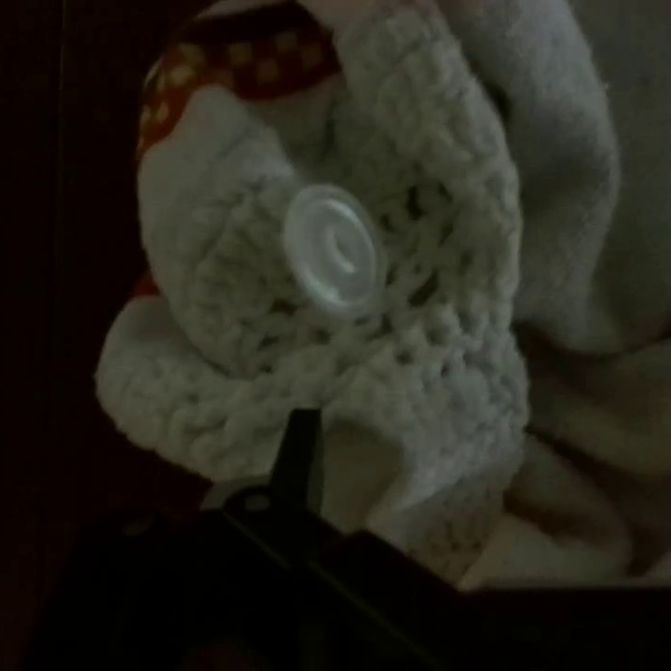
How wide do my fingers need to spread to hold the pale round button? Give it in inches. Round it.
1 in.

